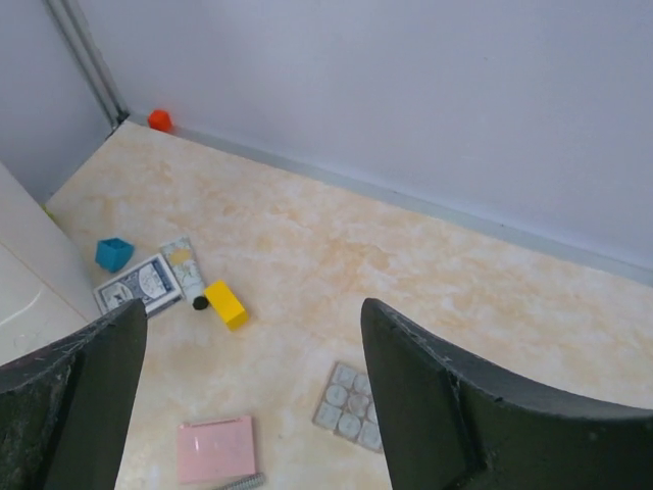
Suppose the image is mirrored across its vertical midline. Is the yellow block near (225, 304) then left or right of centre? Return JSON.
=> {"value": "right"}
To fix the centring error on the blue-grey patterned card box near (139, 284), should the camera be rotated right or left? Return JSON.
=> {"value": "left"}
